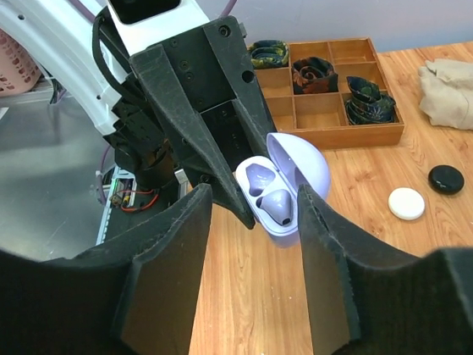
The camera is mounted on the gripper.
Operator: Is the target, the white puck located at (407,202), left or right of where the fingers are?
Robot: Should be right.
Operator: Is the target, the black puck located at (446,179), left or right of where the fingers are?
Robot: Should be right.
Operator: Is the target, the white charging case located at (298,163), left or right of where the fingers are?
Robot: Should be right.
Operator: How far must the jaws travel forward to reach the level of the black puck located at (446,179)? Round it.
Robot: 0.20 meters along the approach axis.
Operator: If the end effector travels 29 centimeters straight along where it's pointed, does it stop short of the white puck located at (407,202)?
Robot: No
